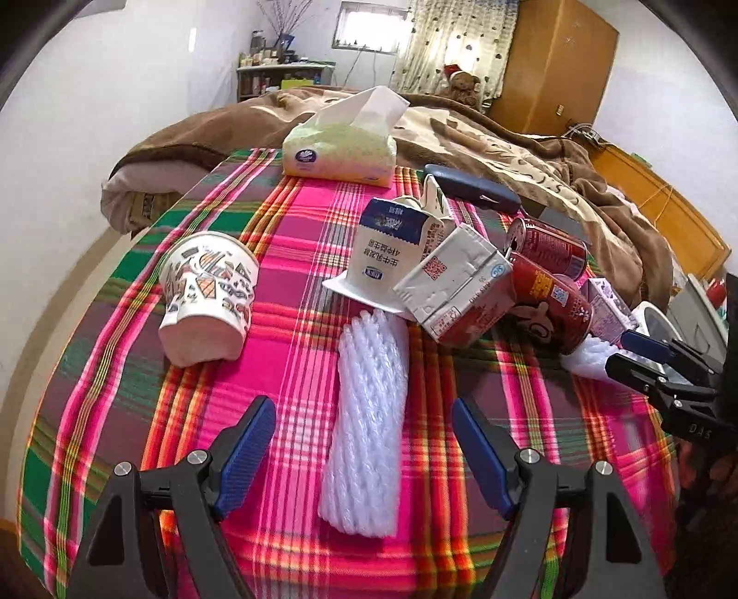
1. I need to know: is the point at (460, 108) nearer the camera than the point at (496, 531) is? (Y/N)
N
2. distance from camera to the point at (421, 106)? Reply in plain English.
About 114.2 cm.
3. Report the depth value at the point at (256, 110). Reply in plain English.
I'd estimate 47.2 cm.
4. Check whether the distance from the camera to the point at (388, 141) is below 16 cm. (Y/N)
N
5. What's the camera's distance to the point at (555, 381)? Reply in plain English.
Maybe 17.7 cm.
